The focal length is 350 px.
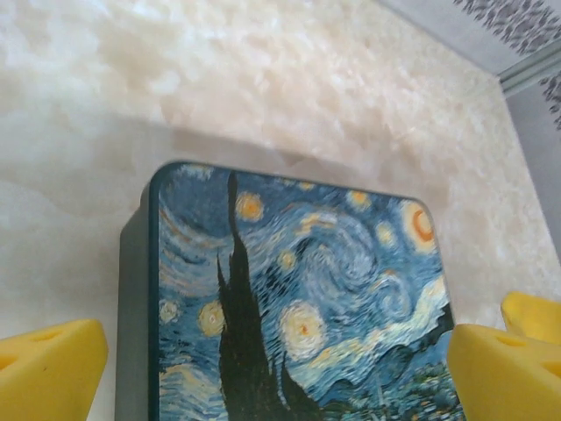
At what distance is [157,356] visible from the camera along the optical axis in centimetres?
10.9

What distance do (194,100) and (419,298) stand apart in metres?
0.19

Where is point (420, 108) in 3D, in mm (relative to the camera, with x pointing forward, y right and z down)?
(417, 177, -128)

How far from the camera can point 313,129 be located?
0.973ft

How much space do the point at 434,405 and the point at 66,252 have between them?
0.20m

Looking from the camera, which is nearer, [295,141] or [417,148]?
[295,141]

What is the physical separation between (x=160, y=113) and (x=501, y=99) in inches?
24.38

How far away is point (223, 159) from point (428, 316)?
6.24 inches

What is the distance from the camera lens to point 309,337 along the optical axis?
0.466 ft

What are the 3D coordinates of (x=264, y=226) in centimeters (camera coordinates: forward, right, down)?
(14.5, -0.4, 0.6)

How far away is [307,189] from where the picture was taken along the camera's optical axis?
0.542ft

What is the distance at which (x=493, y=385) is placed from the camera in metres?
0.08

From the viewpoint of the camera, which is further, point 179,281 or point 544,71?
point 544,71

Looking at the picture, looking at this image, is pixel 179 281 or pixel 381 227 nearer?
pixel 179 281

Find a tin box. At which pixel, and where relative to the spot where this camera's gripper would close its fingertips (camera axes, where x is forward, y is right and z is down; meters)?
[289,299], offset (0.048, 0.005, 0.001)

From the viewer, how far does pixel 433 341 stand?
7.25 inches

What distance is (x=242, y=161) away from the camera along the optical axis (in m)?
0.24

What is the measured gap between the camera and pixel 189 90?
0.24 meters
